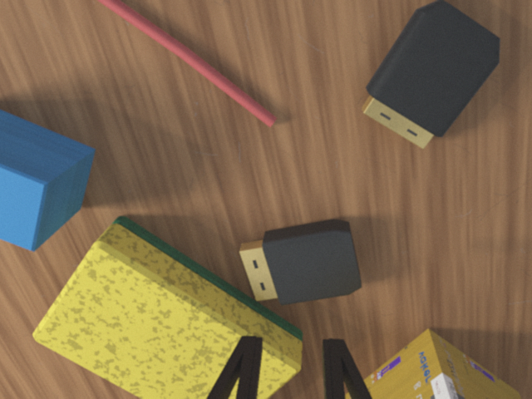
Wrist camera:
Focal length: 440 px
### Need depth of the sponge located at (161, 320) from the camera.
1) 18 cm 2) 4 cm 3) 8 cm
1)

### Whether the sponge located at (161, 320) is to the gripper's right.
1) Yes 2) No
2)

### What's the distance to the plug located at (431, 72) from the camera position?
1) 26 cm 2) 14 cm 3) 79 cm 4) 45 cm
2)

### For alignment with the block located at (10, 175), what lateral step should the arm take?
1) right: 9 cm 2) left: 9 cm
2)

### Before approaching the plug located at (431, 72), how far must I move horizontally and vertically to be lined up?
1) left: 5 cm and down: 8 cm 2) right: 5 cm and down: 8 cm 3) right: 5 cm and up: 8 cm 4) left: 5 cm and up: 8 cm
3)

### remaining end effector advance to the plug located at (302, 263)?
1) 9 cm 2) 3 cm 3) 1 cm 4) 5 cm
4)

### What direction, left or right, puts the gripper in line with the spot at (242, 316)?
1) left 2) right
1)

